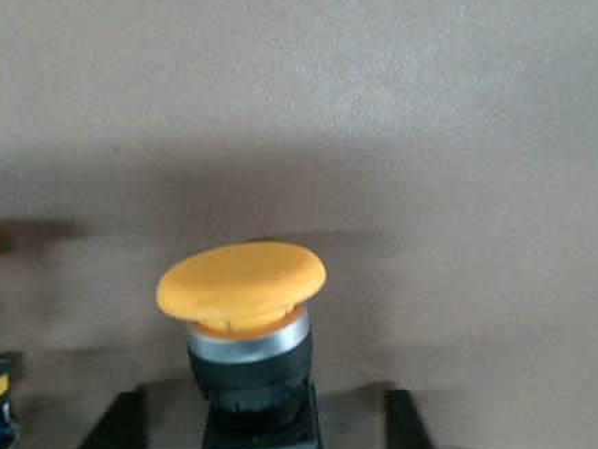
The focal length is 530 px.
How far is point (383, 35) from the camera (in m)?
0.142
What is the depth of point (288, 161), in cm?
14.6
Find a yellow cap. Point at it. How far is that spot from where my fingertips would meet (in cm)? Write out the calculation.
Where the fingertips would meet: at (264, 409), depth ~ 16.4 cm
Yellow cap: at (236, 290), depth ~ 11.6 cm
Ahead = object depth - fingertip depth = 11.6 - 16.4 = -4.8 cm
Right of the fingertips ~ -0.3 cm
Down from the fingertips ~ -4.4 cm
Total distance = sqrt(ahead**2 + right**2 + down**2) = sqrt((-4.8)**2 + (-0.3)**2 + (-4.4)**2) = 6.5 cm
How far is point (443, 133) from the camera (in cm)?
14.7
